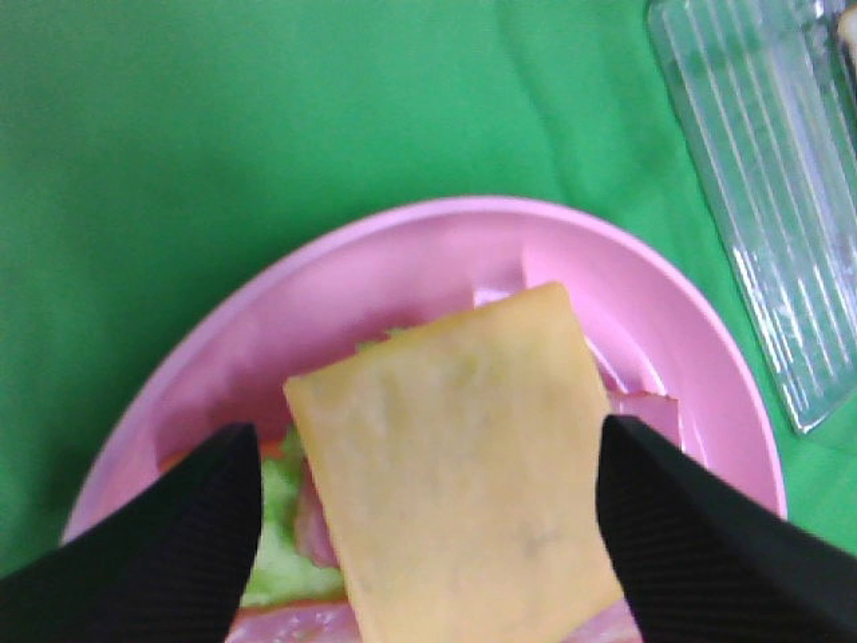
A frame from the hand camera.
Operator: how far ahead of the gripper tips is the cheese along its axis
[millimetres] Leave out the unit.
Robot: 36
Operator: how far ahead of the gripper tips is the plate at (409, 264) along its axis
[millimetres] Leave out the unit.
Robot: 64
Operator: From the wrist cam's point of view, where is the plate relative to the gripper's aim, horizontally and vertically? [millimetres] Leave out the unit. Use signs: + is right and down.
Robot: -3, -17
